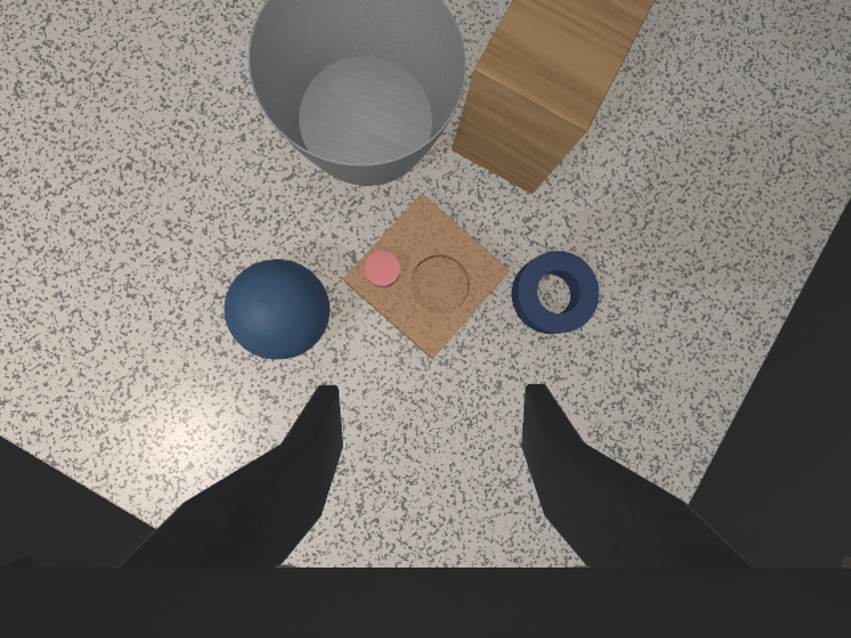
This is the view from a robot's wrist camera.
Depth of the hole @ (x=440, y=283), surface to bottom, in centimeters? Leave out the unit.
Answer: 0.8
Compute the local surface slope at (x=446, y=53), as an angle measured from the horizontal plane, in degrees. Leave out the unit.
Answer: 79
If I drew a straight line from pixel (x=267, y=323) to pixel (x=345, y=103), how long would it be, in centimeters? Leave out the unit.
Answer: 18.7
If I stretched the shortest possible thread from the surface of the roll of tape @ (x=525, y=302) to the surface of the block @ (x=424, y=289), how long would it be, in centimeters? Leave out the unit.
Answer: 0.9
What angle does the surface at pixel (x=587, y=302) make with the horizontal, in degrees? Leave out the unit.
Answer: 1
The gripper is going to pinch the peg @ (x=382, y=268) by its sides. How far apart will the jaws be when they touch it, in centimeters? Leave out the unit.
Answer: 2.4
